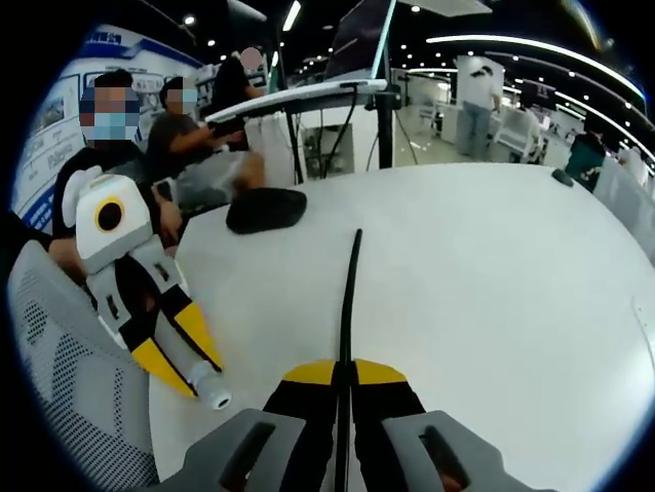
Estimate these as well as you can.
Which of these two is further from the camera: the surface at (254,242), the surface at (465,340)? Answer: The surface at (254,242).
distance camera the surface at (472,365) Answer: 4 in.
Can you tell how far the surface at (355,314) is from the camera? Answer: 6 in.
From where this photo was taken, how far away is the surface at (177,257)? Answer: 9 in.
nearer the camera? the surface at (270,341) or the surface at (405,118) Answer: The surface at (270,341).
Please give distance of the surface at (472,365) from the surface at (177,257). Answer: 12 in.
